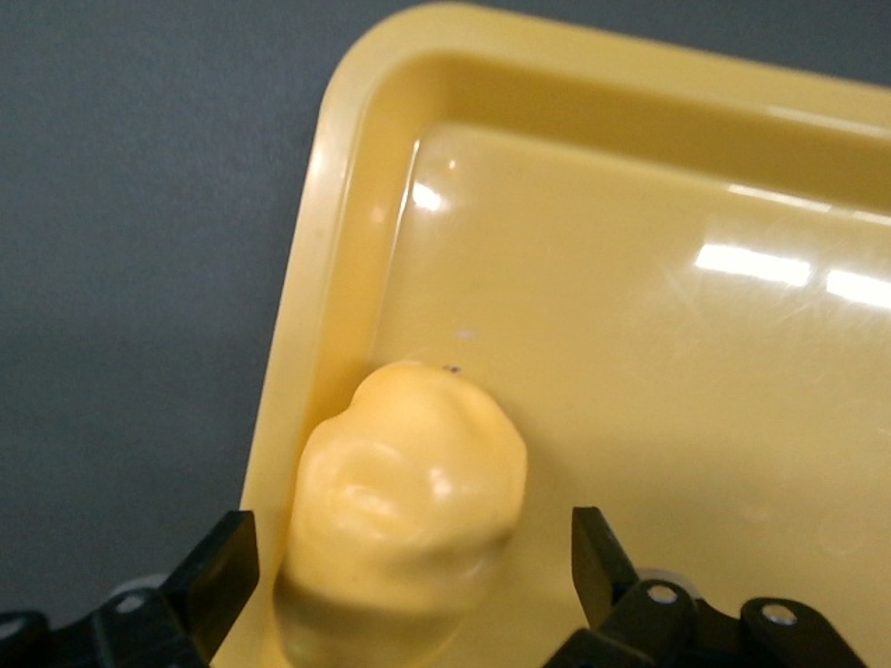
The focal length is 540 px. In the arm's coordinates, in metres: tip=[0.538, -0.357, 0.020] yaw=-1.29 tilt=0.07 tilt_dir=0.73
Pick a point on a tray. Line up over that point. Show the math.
Tray: at (632, 230)
Going straight down, the gripper lands at: (415, 543)
Error right in the picture: about 0.075 m
Error up in the picture: about 0.097 m
Picture right, in the arm's axes = (cos(yaw), sin(yaw)) = (cos(-1.29), sin(-1.29)) = (0.277, -0.961)
Picture up, in the arm's axes = (-sin(yaw), cos(yaw)) = (0.961, 0.277)
Move = error right * picture right + error up * picture up = 0.075 * (0.277, -0.961) + 0.097 * (0.961, 0.277) = (0.114, -0.045) m
Goal = tip + move = (0.538, -0.357) + (0.114, -0.045) = (0.652, -0.402) m
Distance to move = sqrt(0.114^2 + (-0.045)^2) = 0.123 m
Lined up before the move (within 0.02 m)? 0.123 >= 0.02, so no
